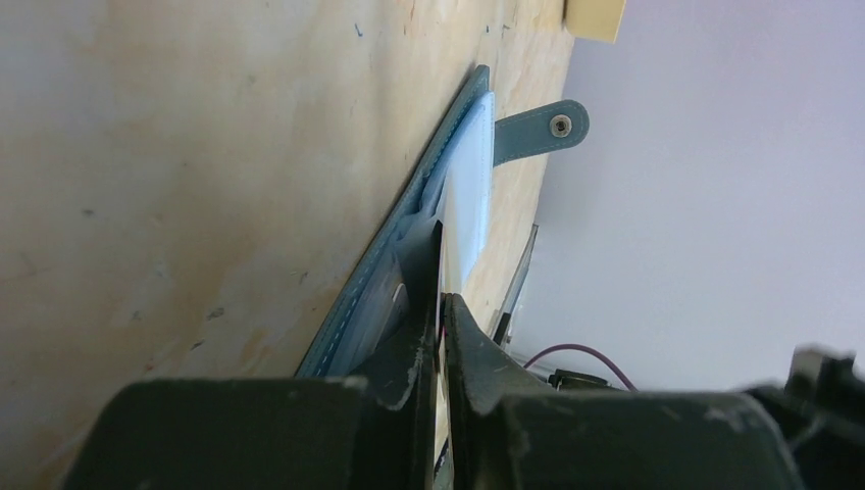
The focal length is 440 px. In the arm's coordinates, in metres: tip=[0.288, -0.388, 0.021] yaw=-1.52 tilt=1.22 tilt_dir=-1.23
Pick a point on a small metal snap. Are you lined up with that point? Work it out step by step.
Small metal snap: pixel (560, 123)
Where the gripper would land if lowered vertically: (407, 294)
Error right in the picture: about 0.089 m
Error up in the picture: about 0.037 m
Picture right, in the arm's axes = (cos(yaw), sin(yaw)) = (cos(-1.52), sin(-1.52)) = (0.051, -0.999)
Picture up, in the arm's axes = (-sin(yaw), cos(yaw)) = (0.999, 0.051)
Move = error right * picture right + error up * picture up = 0.089 * (0.051, -0.999) + 0.037 * (0.999, 0.051) = (0.042, -0.087) m
Goal = tip + move = (0.288, -0.388) + (0.042, -0.087) = (0.330, -0.475) m
Length of the move = sqrt(0.042^2 + (-0.087)^2) = 0.097 m
Lined up (within 0.02 m)? 0.097 >= 0.02, so no
